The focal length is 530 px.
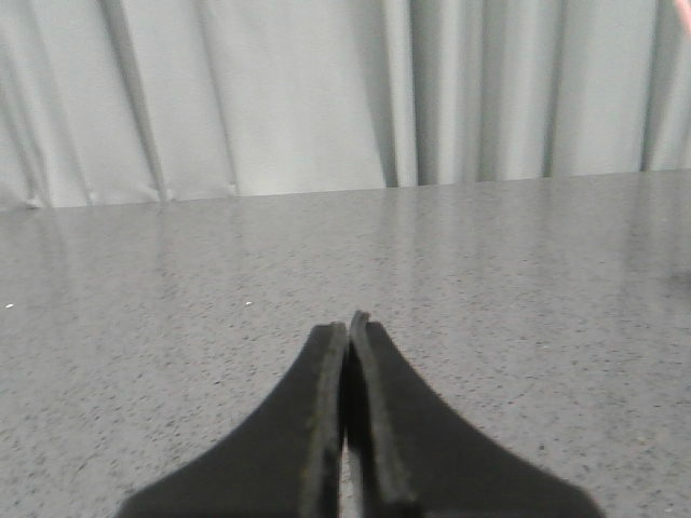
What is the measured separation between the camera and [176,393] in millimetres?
297

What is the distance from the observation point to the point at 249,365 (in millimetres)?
320

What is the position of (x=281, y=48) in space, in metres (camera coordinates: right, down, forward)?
(-0.078, -0.225, 0.640)

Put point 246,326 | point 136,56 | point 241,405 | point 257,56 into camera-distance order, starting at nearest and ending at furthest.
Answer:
point 241,405 → point 246,326 → point 136,56 → point 257,56

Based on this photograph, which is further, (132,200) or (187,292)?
(132,200)

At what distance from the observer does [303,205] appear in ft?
2.102

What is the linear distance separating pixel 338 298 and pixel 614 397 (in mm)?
194

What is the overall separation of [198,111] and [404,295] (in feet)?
1.246

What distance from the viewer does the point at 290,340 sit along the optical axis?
1.130 ft

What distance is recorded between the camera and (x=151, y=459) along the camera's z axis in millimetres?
250

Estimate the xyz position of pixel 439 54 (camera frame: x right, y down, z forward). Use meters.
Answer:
(0.119, -0.230, 0.678)

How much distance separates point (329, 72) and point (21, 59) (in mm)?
358

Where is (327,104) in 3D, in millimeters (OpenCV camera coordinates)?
(-23, -163, 658)

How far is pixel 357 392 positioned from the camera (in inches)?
3.82

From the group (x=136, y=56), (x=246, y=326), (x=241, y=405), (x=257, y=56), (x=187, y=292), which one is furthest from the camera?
(x=257, y=56)

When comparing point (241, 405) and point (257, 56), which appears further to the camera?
point (257, 56)

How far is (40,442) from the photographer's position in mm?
264

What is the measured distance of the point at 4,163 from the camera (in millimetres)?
651

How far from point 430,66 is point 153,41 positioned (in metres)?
0.337

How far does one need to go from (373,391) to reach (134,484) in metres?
0.198

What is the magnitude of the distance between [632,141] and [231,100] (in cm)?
52.9

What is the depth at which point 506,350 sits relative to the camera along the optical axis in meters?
0.324
